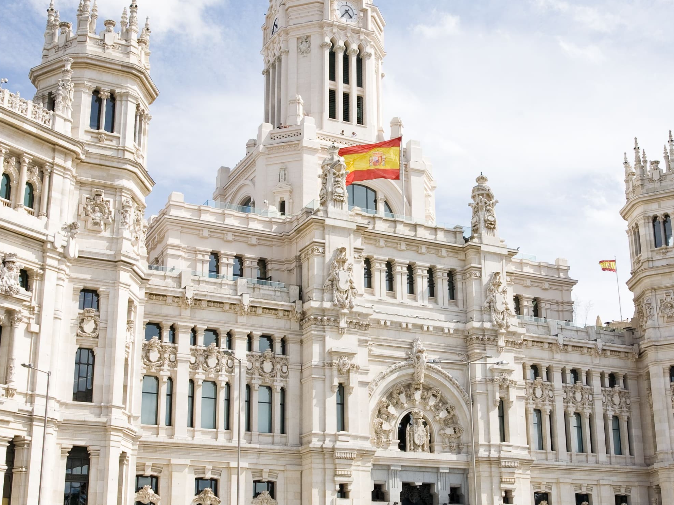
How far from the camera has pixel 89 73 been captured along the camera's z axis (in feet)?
187

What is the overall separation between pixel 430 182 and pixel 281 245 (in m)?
17.1

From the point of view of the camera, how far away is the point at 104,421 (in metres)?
51.1

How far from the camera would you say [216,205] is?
226ft

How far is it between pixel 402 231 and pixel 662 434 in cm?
2327

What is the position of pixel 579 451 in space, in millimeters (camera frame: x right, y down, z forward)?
(17205, 14095, 70353)

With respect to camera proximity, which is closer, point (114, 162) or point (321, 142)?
point (114, 162)

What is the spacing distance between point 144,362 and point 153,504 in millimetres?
8016

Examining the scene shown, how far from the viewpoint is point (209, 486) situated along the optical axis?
58.4m

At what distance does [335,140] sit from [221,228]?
1612 centimetres

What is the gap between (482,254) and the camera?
69388mm

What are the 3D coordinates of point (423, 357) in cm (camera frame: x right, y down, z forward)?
(564, 683, 6514)

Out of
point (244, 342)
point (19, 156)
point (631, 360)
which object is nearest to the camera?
point (19, 156)

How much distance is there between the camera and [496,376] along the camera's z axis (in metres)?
66.5

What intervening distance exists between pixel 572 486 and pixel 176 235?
31997 mm

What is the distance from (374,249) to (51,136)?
23355 mm

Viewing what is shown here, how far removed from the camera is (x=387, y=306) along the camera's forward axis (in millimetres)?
65949

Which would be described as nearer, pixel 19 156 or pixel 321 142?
pixel 19 156

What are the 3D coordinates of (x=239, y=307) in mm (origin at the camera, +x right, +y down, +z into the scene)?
(-5930, 3376, 61544)

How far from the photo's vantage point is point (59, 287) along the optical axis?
170 ft

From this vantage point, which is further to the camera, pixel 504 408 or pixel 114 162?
pixel 504 408

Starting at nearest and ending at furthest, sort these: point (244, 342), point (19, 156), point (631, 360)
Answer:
point (19, 156) < point (244, 342) < point (631, 360)

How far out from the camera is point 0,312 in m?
48.6
